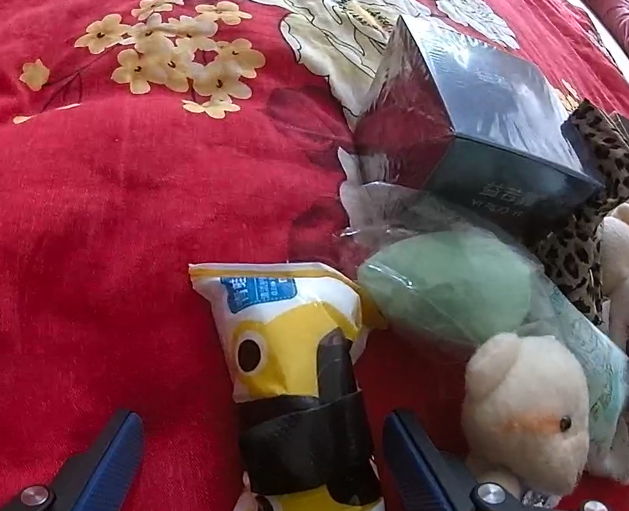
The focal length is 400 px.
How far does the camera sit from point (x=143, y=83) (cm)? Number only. 15.1
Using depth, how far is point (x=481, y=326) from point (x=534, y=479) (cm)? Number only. 4.7
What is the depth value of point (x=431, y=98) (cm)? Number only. 11.5
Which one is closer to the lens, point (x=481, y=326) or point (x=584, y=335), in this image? point (x=481, y=326)
